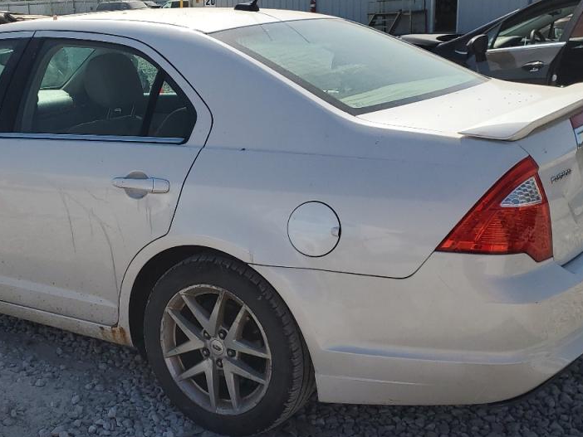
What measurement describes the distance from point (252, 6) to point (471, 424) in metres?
2.28

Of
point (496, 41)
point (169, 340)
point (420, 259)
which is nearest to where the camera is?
point (420, 259)

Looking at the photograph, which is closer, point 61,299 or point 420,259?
point 420,259

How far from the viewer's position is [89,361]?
3.94 meters

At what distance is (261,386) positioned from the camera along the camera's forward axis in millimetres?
3121

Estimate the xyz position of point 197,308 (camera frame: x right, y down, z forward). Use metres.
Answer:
(-0.37, 0.36, 3.15)

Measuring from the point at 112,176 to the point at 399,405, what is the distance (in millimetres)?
1439

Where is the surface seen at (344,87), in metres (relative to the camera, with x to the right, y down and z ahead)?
(0.20, -0.52, 3.25)

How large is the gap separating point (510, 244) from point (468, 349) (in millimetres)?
372

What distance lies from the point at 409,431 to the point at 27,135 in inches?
83.7

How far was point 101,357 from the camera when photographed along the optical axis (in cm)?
397

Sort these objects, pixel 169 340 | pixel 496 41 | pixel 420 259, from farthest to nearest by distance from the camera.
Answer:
1. pixel 496 41
2. pixel 169 340
3. pixel 420 259

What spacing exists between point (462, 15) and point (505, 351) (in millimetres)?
21374

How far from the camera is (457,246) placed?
2656 mm

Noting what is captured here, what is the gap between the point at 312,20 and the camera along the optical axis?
3975mm

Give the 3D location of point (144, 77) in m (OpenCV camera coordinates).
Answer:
(-0.64, -0.61, 3.46)

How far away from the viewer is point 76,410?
11.4 ft

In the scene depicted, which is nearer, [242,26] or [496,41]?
[242,26]

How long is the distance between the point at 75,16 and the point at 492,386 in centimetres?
275

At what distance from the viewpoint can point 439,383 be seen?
111 inches

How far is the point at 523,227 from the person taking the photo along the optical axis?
8.88ft

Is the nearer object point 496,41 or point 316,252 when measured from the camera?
point 316,252

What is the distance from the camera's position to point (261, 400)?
10.1 feet
